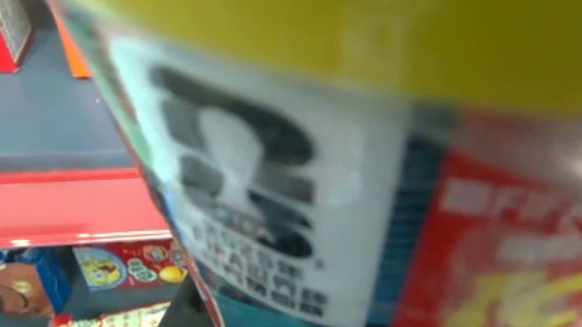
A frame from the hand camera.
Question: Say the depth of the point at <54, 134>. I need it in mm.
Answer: 274 millimeters

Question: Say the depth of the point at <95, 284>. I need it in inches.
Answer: 24.3 inches

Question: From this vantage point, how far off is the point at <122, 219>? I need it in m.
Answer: 0.260 meters

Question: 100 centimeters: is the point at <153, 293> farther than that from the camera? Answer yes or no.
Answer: No

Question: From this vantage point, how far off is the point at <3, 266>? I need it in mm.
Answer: 548 millimeters

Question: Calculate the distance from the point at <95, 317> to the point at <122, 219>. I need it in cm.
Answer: 34.8 centimeters

